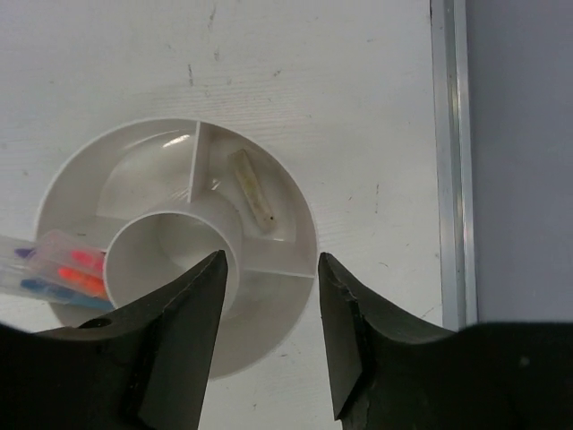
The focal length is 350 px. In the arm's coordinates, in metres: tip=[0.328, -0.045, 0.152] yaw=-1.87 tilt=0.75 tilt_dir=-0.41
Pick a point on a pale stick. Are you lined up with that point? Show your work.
Pale stick: pixel (252, 190)
Spot straight below the gripper: (262, 217)
Offset right in the image ≈ -0.007 m
Offset up in the image ≈ 0.021 m
Image right, in the arm's axes = (cos(yaw), sin(yaw)) = (cos(-1.87), sin(-1.87)) = (-0.295, -0.956)
Image up, in the arm's axes = (-sin(yaw), cos(yaw)) = (0.956, -0.295)
Move = offset right · image right + offset up · image up = -0.007 · (-0.295, -0.956) + 0.021 · (0.956, -0.295) = (0.022, 0.000) m
Target = tip + move = (0.328, -0.045) + (0.022, 0.000) = (0.350, -0.045) m
Length of the move = √(0.022² + 0.000²) = 0.022 m
Lined up (within 0.02 m)? 0.022 ≥ 0.02, so no
